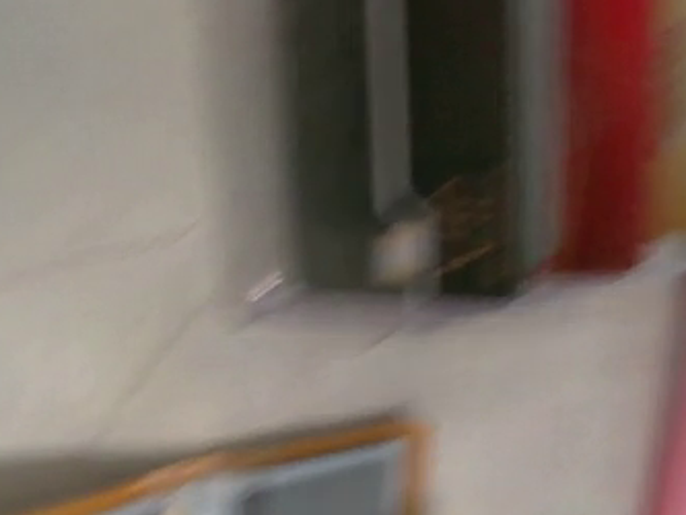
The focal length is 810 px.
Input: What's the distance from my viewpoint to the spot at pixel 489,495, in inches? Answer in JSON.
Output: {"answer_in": 11.1}
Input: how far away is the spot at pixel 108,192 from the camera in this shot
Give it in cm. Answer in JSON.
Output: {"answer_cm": 17.2}
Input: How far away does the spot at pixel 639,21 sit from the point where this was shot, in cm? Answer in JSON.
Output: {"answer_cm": 19.2}
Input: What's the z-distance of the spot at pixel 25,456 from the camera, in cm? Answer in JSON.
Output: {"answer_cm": 16.3}
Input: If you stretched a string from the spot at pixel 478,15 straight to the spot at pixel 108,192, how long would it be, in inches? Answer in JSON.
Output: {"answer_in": 3.4}
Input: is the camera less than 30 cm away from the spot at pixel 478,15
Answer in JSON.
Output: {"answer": true}
